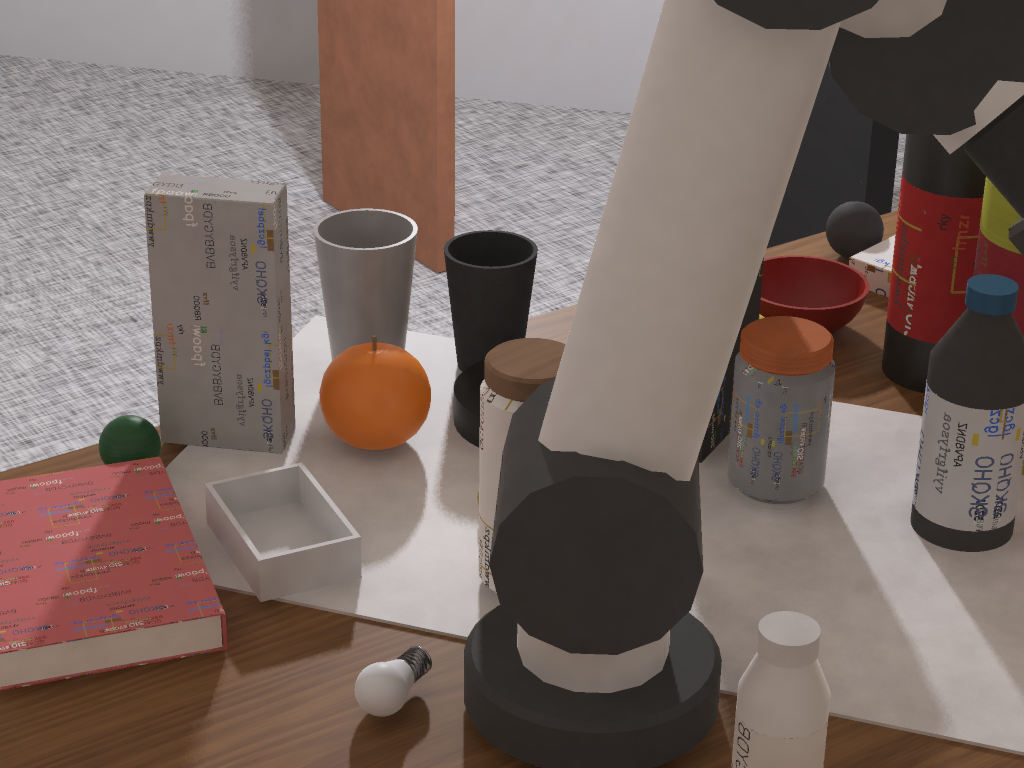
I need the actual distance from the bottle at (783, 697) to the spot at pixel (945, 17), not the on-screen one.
0.34 m

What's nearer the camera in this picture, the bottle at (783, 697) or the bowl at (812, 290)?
the bottle

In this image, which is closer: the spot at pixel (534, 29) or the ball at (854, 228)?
the ball at (854, 228)

